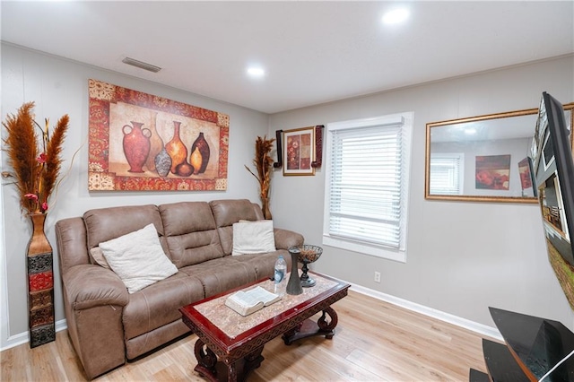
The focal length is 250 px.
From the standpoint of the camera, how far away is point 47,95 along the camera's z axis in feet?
7.25

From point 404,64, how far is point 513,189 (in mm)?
1450

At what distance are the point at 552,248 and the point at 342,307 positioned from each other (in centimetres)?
218

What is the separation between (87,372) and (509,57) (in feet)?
12.9

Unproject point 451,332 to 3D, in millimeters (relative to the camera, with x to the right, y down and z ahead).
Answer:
(1535, 1318, 2375)

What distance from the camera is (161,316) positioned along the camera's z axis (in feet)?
6.46

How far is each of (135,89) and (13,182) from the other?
135 cm

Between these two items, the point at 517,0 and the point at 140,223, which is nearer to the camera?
the point at 517,0

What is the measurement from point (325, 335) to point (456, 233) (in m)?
1.61

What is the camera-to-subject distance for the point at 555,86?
2053 millimetres

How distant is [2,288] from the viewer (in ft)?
6.68

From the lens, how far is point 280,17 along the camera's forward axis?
1.64m

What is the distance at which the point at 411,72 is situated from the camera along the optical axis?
2420 millimetres

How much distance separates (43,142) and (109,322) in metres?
1.64

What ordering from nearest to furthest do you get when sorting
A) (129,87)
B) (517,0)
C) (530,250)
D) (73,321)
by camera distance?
1. (517,0)
2. (73,321)
3. (530,250)
4. (129,87)

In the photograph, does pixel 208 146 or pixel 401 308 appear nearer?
pixel 401 308

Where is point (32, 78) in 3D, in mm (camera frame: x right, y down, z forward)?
(-2130, -943, 2133)

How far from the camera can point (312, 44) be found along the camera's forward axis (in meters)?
1.96

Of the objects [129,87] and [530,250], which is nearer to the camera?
[530,250]

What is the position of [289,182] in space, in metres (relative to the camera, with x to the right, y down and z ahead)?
(0.03, -0.13, 3.92)

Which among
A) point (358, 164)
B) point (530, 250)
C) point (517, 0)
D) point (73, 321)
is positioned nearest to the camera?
point (517, 0)

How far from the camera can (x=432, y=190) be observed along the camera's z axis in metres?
2.63

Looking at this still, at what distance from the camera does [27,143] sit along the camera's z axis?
1.98 m
